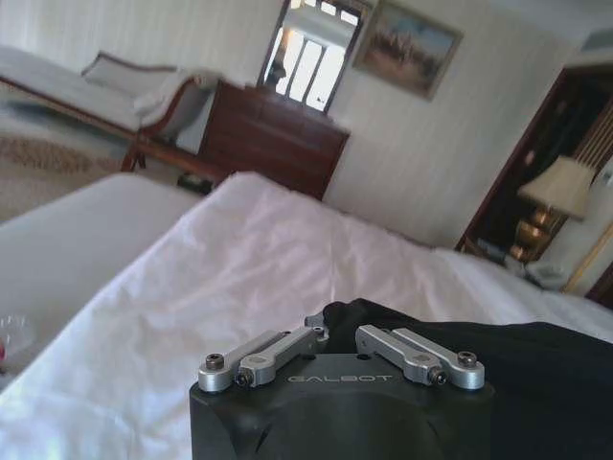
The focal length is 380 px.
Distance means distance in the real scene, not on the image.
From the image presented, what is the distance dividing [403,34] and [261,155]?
163.1 cm

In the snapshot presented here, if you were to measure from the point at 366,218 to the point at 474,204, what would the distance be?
1.101 meters

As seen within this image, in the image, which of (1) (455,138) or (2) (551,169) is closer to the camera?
(2) (551,169)

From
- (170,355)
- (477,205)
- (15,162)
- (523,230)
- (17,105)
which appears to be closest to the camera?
(170,355)

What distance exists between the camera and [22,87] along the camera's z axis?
9.199ft

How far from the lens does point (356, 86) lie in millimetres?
3456

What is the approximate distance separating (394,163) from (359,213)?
1.976 feet

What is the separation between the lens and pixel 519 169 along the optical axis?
350.5 centimetres

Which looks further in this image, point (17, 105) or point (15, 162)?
point (17, 105)

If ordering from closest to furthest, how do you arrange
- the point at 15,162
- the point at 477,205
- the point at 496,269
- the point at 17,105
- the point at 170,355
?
the point at 170,355 → the point at 496,269 → the point at 15,162 → the point at 17,105 → the point at 477,205

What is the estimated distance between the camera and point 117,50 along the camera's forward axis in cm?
338.5

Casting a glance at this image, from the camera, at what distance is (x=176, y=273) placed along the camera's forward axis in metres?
0.846

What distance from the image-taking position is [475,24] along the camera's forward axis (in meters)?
3.247

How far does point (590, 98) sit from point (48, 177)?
13.027 ft

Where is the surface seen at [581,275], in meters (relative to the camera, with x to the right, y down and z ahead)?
(1.688, 0.251, 2.313)

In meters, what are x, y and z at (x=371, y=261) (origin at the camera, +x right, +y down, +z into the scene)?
(0.235, 0.098, 1.414)

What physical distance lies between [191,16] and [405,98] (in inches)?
80.25

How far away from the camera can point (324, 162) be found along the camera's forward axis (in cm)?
324.0

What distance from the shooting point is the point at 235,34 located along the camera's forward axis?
332.0 centimetres

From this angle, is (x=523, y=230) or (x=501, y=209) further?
(x=501, y=209)

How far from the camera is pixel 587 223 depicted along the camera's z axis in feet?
7.987

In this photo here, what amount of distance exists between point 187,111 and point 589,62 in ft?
10.747

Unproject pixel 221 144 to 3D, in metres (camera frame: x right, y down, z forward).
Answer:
(-0.733, -0.769, 3.201)
